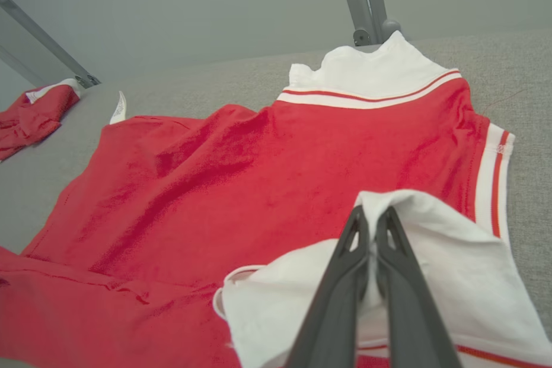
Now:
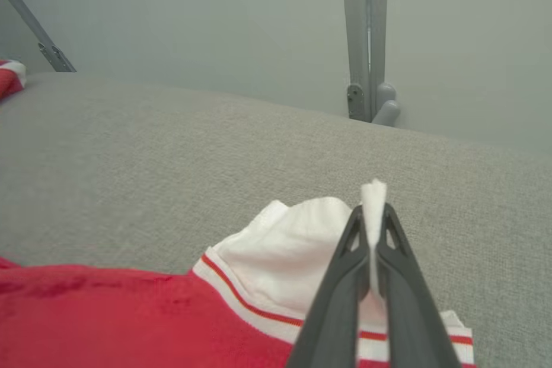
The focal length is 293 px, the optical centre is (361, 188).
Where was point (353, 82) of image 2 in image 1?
[357, 28]
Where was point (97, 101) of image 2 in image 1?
[142, 86]
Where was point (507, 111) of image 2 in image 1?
[518, 10]
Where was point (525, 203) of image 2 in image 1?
[532, 59]
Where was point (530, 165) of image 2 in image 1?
[536, 30]
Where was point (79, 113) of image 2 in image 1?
[131, 97]
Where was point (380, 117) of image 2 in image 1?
hidden
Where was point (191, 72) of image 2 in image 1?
[210, 60]
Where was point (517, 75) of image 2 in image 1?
out of view
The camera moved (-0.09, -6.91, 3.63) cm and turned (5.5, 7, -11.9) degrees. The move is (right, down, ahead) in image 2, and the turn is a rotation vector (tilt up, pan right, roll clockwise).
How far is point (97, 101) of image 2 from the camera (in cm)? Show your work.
In image 1: (142, 86)
Lens distortion: too large to triangulate
Depth by eye: about 35.6 cm
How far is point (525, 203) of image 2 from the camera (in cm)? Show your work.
In image 1: (532, 59)
Lens distortion: small
Corrected for the turn = (532, 59) rotated by (-5.5, -7, 11.9) degrees = (501, 129)
Disparity in y = 129 - 203 = -74 px
Pixels from centre = 129 - 188 = -59 px
Depth = (focal length * move down - pixels from centre * move ahead) / disparity = (293 * (-6.91) - (-59) * 3.63) / (-74) = (-2024.63 - (-214.17)) / (-74) = -1810.46 / (-74) = 24.5 cm
